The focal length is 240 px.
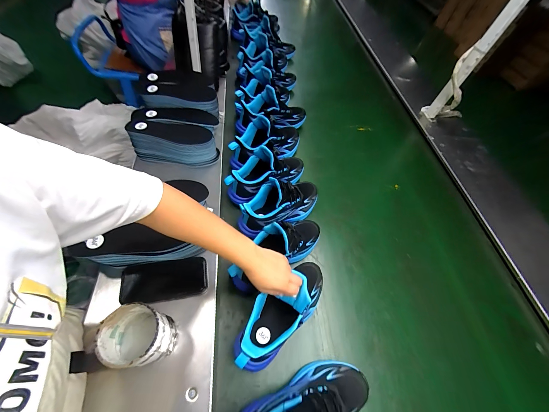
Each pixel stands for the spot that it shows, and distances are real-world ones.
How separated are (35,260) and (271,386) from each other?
416mm

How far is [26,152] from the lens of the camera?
0.207m

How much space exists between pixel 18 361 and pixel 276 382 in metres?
0.387

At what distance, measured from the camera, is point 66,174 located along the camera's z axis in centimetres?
22.8

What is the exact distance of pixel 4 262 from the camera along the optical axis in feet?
0.610

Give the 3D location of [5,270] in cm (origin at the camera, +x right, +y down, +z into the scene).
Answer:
(-21.3, 5.1, 18.7)

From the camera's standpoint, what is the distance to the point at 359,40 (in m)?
1.352

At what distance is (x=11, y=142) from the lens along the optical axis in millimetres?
199

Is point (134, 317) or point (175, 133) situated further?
point (175, 133)

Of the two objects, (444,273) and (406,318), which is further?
(444,273)

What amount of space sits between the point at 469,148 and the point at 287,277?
35.23 inches

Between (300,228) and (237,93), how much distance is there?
50.2cm

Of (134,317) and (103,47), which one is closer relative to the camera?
(134,317)

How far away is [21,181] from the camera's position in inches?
7.68

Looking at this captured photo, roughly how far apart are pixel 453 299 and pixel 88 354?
30.75 inches

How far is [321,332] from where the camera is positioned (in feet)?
1.641

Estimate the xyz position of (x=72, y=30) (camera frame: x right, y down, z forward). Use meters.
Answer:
(-1.061, -0.919, 1.237)

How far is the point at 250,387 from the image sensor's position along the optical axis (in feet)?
1.430

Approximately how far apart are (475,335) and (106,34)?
1831 millimetres

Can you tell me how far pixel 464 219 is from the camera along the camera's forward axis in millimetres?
713

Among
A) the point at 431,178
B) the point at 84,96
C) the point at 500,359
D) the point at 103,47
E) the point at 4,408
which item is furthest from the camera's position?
the point at 84,96

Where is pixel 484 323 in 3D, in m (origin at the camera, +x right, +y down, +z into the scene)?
(0.492, 0.276, 0.552)

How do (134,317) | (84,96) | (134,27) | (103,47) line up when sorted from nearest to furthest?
(134,317)
(134,27)
(103,47)
(84,96)
